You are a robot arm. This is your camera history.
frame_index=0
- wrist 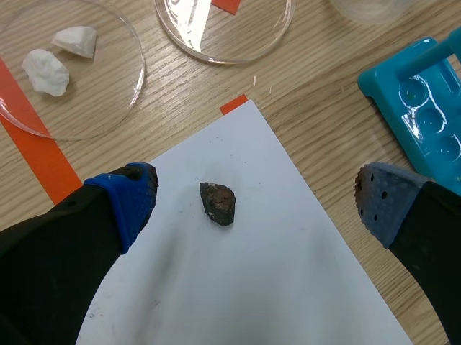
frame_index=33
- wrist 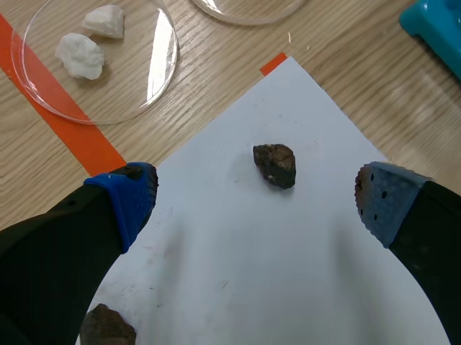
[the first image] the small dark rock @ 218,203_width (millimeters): 18
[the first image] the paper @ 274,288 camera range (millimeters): 178
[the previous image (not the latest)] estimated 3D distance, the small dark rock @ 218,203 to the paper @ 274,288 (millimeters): 68
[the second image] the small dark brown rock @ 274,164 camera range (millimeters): 145
